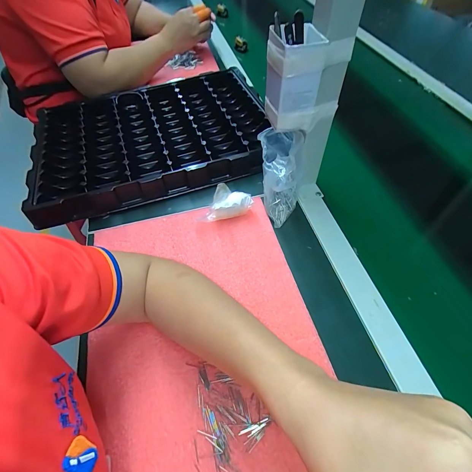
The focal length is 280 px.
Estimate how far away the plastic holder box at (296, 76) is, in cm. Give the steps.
Edge pixels: (306, 22), (303, 130)
Actual size: about 13.7 cm
Size in pixels = sqrt((306 - 303)^2 + (130 - 22)^2) = 108 px
Depth = focal length * actual size / size in pixels = 280 * 13.7 / 108 = 35.5 cm
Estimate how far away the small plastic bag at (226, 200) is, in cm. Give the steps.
Edge pixels: (224, 183), (204, 221)
Actual size: about 6.6 cm
Size in pixels = sqrt((224 - 204)^2 + (221 - 183)^2) = 43 px
Depth = focal length * actual size / size in pixels = 280 * 6.6 / 43 = 43.0 cm
